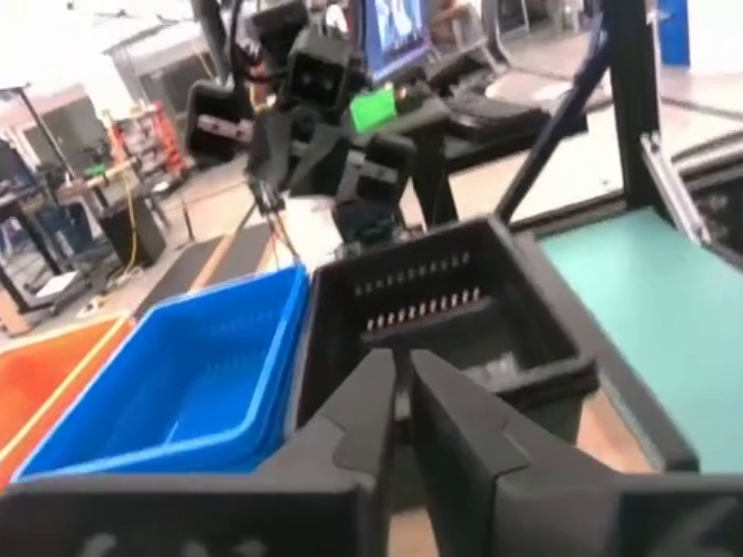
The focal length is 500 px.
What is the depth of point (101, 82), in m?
4.53
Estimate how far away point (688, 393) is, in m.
0.40
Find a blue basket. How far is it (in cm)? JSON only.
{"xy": [177, 410], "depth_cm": 31.4}
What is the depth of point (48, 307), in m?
3.76
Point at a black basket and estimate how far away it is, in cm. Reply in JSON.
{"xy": [441, 294], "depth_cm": 33.1}
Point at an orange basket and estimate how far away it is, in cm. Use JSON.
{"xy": [27, 379], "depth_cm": 37.8}
